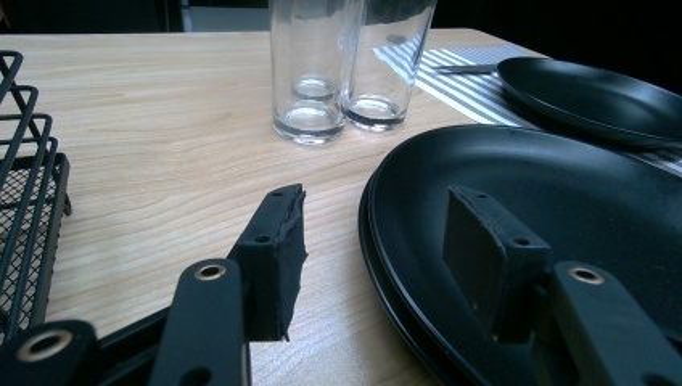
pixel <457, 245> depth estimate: 0.095 m
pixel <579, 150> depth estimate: 0.236 m
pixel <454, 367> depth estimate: 0.108 m
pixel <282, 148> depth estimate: 0.258 m
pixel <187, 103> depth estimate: 0.295 m
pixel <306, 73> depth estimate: 0.230 m
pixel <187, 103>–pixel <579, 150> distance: 0.302 m
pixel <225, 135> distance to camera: 0.261 m
